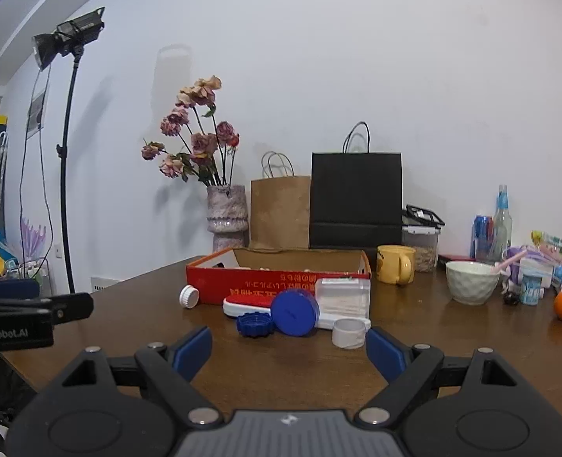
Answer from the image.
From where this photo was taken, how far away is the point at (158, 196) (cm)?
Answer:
111.1 cm
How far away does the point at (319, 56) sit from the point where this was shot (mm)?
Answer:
864 mm
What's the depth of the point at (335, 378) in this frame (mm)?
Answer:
275 mm
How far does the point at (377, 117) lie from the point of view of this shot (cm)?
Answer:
82.9 cm
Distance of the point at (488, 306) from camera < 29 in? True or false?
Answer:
True
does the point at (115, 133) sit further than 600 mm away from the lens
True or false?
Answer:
True
